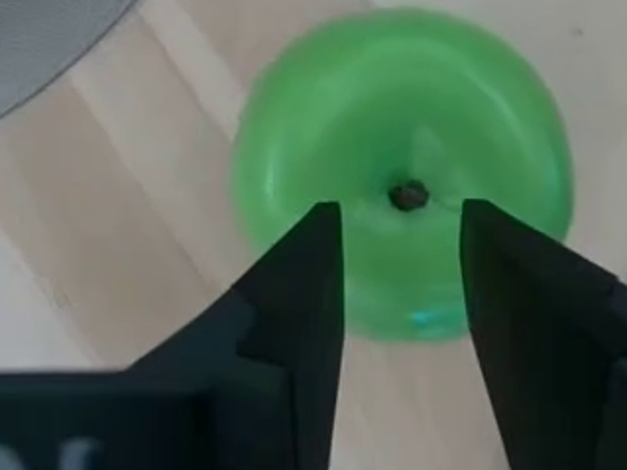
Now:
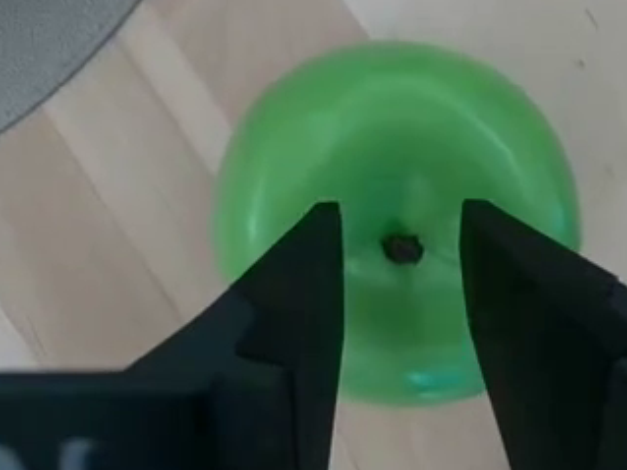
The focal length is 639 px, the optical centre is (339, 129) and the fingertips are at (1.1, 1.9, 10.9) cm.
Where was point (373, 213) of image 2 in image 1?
[382, 167]
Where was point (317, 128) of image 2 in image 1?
[327, 91]
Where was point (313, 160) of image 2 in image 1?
[325, 121]
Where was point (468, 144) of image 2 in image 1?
[471, 103]
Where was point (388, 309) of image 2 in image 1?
[391, 254]
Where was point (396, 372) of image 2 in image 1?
[397, 311]
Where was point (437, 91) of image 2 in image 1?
[441, 53]
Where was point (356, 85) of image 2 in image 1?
[364, 49]
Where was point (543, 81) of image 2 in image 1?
[541, 46]
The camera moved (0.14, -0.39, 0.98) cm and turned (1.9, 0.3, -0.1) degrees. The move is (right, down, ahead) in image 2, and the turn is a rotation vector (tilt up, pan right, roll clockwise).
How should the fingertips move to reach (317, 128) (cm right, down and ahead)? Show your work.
In image 1: (327, 91)
Lens distortion: small
With the camera's turn undone = (327, 91) rotated by (-1.9, -0.3, 0.1) degrees = (324, 112)
Shift in y = 112 - 128 = -16 px
Pixels from centre = 112 - 129 = -17 px
Depth = (focal length × move down - pixels from centre × move ahead) / shift = (639 × (-0.39) - (-17) × 0.98) / (-16) = (-249.21 - (-16.66)) / (-16) = -232.55 / (-16) = 14.5 cm
Right of the camera = (x - centre x) × depth / focal length = (317 - 339) × 14.5 / 639 = -0.5 cm
Down from the camera = (y - centre y) × depth / focal length = (128 - 129) × 14.5 / 639 = 0.0 cm
Offset = (right, down, depth) - fingertips = (-0.5, 0.0, 14.5) - (1.1, 1.9, 10.9) = (-1.6, -1.9, 3.6) cm
Would closing now pinch that exact spot? no
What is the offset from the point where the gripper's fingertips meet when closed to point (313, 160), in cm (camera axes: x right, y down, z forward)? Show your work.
In image 1: (325, 121)
Lens distortion: small
With the camera's turn undone = (325, 121) rotated by (-1.9, -0.3, 0.1) degrees = (322, 142)
Shift in y = 142 - 160 = -18 px
Pixels from centre = 142 - 129 = 13 px
Depth = (focal length × move down - pixels from centre × move ahead) / shift = (639 × (-0.39) - 13 × 0.98) / (-18) = (-249.21 - 12.74) / (-18) = -261.95 / (-18) = 14.6 cm
Right of the camera = (x - centre x) × depth / focal length = (313 - 339) × 14.6 / 639 = -0.6 cm
Down from the camera = (y - centre y) × depth / focal length = (160 - 129) × 14.6 / 639 = 0.7 cm
Offset = (right, down, depth) - fingertips = (-0.6, 0.7, 14.6) - (1.1, 1.9, 10.9) = (-1.7, -1.2, 3.7) cm
Would closing now pinch that exact spot? no
